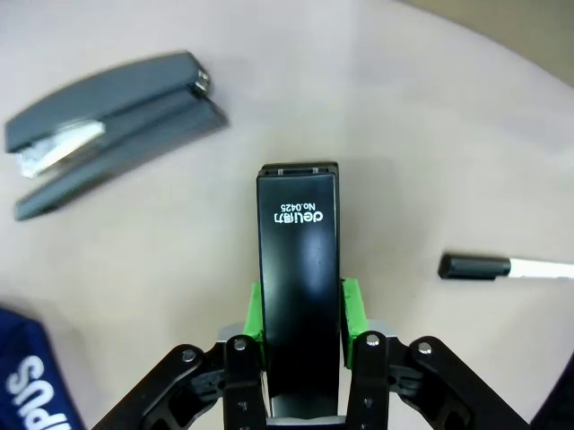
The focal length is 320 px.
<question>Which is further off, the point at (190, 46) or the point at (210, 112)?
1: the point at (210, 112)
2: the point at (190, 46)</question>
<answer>2</answer>
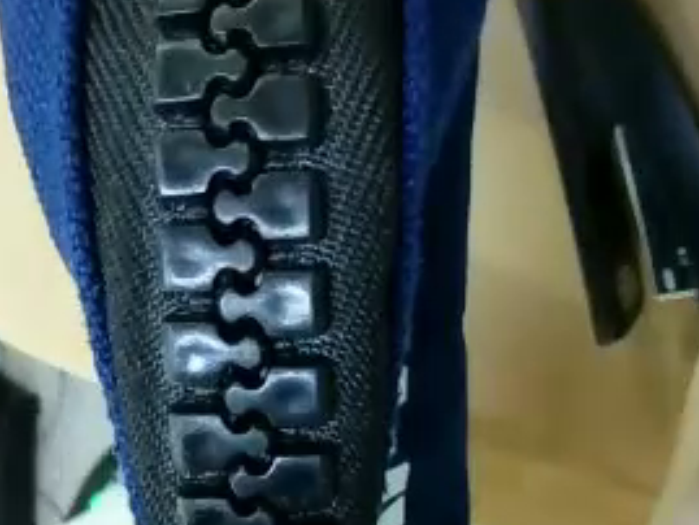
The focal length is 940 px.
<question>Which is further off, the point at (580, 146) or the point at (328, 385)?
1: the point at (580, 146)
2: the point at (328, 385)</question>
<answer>1</answer>
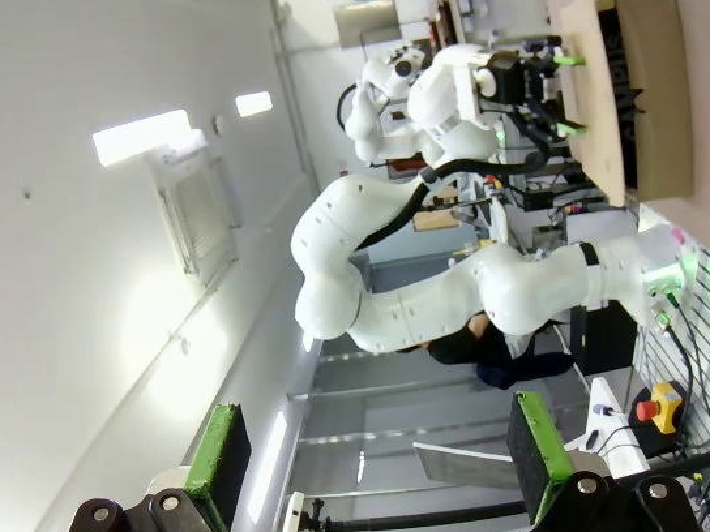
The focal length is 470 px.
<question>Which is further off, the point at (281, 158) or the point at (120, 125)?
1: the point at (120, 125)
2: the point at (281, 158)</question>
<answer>2</answer>
